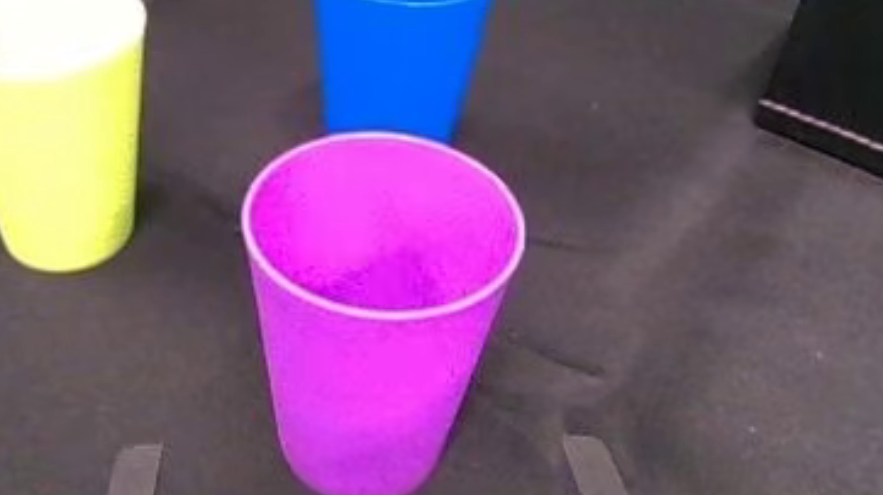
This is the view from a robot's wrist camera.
Before I go further, how long is the purple cup at pixel (x=384, y=240)?
1. 2.0 inches
2. 6.2 inches
3. 3.6 inches
4. 10.8 inches
3
I'd like to know the width of the purple cup at pixel (x=384, y=240).
1. 2.2 inches
2. 3.8 inches
1
Guess how far the blue cup at pixel (x=432, y=8) is from the lens.
1. 5.5 inches
2. 11.8 inches
3. 25.4 inches
4. 2.5 inches
2
Which object has the greater depth, the purple cup at pixel (x=384, y=240) or the yellow-green cup at pixel (x=37, y=49)?
1. the yellow-green cup
2. the purple cup
1
